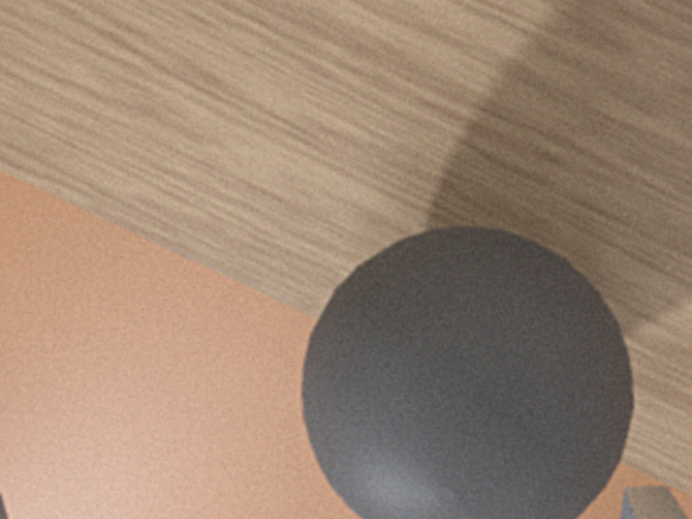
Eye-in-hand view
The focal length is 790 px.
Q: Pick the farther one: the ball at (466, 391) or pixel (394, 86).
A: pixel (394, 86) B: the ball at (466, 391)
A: A
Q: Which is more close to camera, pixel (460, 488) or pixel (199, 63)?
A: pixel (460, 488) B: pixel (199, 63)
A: A
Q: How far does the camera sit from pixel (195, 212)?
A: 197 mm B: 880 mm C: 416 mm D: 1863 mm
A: A
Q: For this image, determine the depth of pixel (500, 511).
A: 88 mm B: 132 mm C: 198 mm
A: B
